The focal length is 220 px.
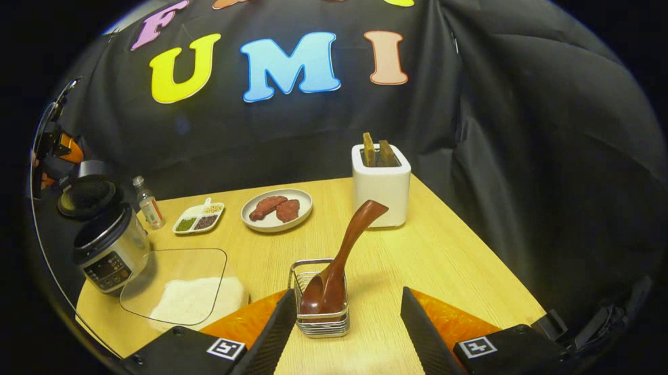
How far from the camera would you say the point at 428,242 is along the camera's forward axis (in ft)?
1.397

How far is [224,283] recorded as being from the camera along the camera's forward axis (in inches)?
11.63

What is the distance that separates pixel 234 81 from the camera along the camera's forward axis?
0.642 meters

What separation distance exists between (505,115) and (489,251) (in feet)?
1.922

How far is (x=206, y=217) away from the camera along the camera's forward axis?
573 millimetres

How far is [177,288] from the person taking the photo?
0.304m

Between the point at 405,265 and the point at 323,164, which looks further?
the point at 323,164

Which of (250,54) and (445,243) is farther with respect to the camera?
(250,54)

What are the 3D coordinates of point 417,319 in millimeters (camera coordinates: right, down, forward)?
(47, 83, 94)

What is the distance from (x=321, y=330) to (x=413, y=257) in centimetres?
24.6

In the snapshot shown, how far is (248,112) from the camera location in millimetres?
701

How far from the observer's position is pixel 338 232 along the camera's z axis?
0.488 metres

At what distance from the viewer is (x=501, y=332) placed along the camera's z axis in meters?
0.054

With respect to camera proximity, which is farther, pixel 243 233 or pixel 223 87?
pixel 223 87

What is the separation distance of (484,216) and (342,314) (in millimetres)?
740

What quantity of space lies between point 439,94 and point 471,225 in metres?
0.634

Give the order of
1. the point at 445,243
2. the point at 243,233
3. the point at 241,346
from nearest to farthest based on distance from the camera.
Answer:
the point at 241,346 → the point at 445,243 → the point at 243,233

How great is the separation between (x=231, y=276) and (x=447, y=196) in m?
0.860

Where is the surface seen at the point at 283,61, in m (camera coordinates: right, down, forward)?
(-0.186, -0.521, 0.645)

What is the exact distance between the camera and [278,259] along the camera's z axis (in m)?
0.420

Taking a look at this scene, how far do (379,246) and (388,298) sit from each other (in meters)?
0.145

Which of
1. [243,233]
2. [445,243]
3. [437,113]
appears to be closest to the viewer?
[445,243]

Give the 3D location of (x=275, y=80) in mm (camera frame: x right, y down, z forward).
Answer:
(-213, -440, 668)
